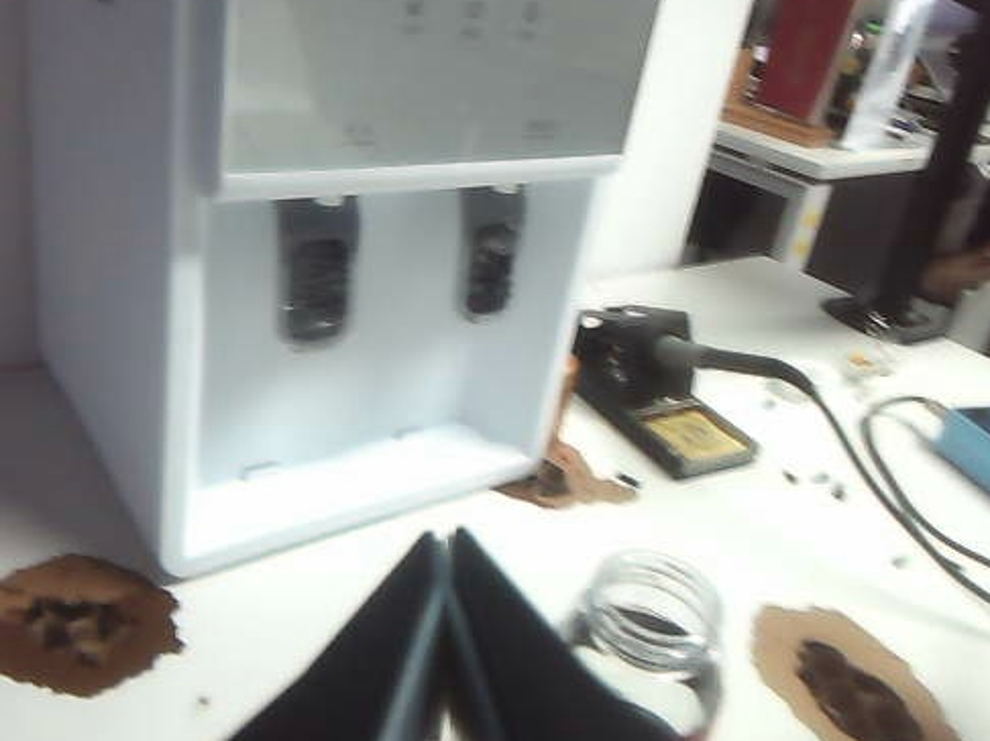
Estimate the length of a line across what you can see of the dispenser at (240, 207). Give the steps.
Real size ≈ 31.7 cm
Edge pixels: (37, 207), (593, 207)
Apparent size = 593 − 37 = 556 px
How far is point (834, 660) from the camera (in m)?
0.47
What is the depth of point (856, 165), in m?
1.41
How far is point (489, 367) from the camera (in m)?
0.55
